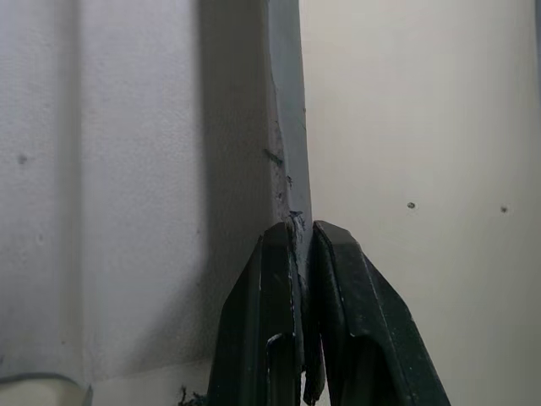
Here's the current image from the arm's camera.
Query: Figure out whether the spot at (73, 353) or the spot at (367, 112) is nearer the camera.
Result: the spot at (73, 353)
Query: What's the distance to the spot at (49, 149) from the camera position?
Result: 91 mm
Query: When you look at this picture and think about how far things are from the camera, which would you say is nearer, the spot at (388, 286) or the spot at (194, 317)?
Result: the spot at (388, 286)
Query: For the log: distance between the spot at (367, 112) and the spot at (194, 317)?
Result: 88 mm
Query: How far back from the lens is the spot at (166, 244)?
Result: 97 mm
Query: How far back from the lens is the spot at (380, 138)?
Result: 116 mm
Query: What is the Euclidean distance between the spot at (166, 244) and the spot at (388, 286)?
Result: 62 mm
